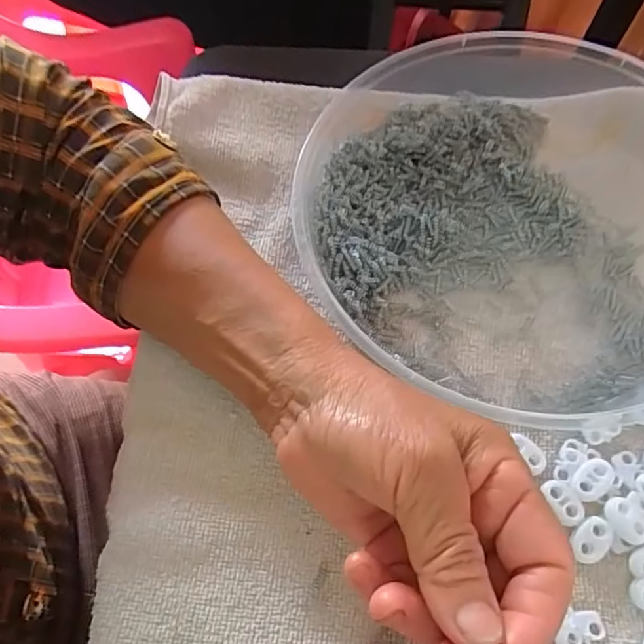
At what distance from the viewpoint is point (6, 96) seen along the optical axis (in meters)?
0.245

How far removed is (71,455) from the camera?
15.70 inches

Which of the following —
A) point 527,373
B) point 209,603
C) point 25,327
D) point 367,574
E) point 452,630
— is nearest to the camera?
point 452,630

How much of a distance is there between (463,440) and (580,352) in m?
0.135

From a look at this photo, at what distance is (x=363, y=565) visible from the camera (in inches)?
6.79

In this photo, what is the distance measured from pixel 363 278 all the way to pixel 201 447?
12.1cm

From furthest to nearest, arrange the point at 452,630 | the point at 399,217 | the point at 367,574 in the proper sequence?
the point at 399,217 > the point at 367,574 > the point at 452,630

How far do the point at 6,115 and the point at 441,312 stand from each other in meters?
0.228

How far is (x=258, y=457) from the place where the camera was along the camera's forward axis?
0.802 ft

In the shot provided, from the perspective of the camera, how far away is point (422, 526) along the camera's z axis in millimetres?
160

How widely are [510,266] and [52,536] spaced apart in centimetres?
33.6

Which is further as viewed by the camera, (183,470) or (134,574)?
(183,470)

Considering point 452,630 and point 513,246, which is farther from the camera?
point 513,246

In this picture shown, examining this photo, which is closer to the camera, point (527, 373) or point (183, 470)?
point (183, 470)

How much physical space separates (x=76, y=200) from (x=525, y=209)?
0.240 metres

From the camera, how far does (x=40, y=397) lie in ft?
1.386

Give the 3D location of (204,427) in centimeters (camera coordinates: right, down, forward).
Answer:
(-5.9, 5.3, 25.2)

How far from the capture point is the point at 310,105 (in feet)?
1.188

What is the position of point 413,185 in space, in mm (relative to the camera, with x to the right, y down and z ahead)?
(52, -75, 324)

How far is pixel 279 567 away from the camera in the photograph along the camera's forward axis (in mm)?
220

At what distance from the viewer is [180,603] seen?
0.209 m

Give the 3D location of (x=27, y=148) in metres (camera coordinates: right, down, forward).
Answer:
(-0.136, -0.078, 0.249)
